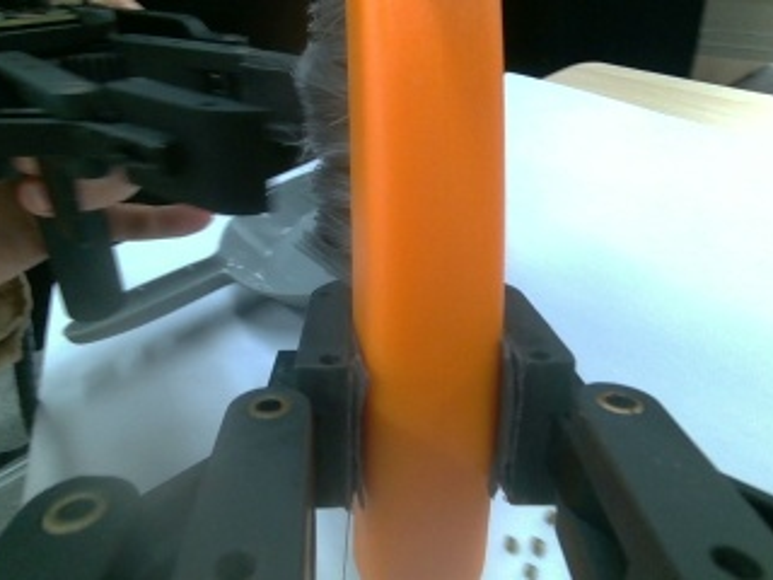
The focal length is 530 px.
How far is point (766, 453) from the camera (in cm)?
19.2
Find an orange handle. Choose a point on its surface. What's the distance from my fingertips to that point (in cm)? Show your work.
Where the fingertips would meet: pixel (405, 329), depth: about 11.2 cm
Orange handle: pixel (423, 42), depth: about 7.4 cm
Forward = object depth - fingertip depth = 7.4 - 11.2 = -3.8 cm
Right of the fingertips: about 0.0 cm
Down from the fingertips: about -4.4 cm
Total distance = sqrt(forward^2 + right^2 + down^2) = sqrt((-3.8)^2 + 0.0^2 + (-4.4)^2) = 5.8 cm
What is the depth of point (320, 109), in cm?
10.4
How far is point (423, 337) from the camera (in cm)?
8.1
